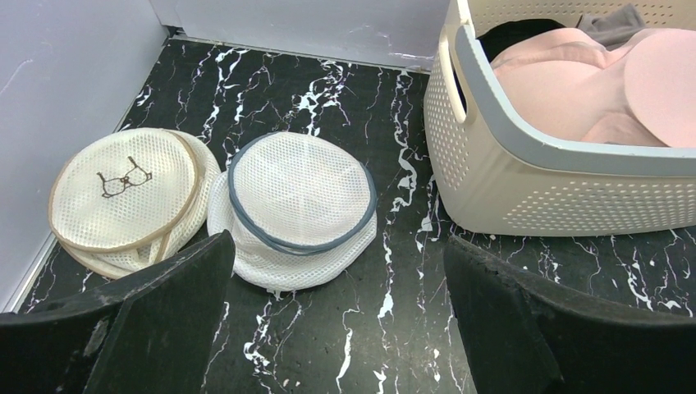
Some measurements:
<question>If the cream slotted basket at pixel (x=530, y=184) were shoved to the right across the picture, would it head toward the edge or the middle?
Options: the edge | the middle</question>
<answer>the edge</answer>
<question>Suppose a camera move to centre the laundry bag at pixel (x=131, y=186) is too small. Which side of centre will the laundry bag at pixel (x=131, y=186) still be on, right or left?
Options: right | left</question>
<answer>left</answer>
